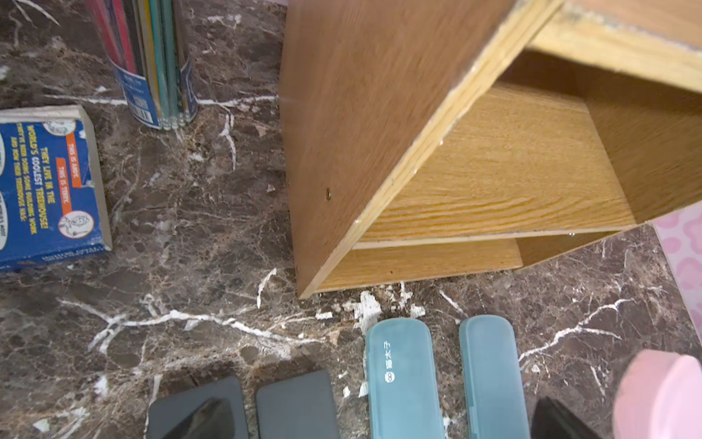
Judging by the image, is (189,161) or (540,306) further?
(540,306)

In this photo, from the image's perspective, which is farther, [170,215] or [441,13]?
[170,215]

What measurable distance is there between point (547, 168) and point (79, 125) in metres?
0.430

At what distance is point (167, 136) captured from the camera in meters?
0.374

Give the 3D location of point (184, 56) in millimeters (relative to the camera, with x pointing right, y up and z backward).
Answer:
(-154, 142, -322)

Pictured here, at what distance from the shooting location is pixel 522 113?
29.8cm

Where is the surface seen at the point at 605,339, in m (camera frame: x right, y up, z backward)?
(0.394, -0.174, -0.450)

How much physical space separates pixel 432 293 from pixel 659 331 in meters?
0.443

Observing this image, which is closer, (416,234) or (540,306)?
(416,234)

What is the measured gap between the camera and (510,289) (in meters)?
0.433

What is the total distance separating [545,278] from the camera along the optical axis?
45.7cm

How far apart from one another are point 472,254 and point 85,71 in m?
0.481

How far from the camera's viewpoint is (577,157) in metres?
0.300

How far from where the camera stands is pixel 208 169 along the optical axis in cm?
37.3

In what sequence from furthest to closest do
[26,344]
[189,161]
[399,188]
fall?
[189,161]
[26,344]
[399,188]

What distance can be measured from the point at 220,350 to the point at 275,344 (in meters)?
0.049

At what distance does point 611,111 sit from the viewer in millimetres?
310

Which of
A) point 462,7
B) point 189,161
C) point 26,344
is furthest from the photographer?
point 189,161

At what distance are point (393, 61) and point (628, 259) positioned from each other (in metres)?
0.648

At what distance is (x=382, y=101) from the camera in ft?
0.441

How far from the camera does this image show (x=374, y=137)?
14.2 cm

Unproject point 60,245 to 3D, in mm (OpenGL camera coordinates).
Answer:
(-238, -21, -289)

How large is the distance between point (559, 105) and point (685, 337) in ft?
1.704
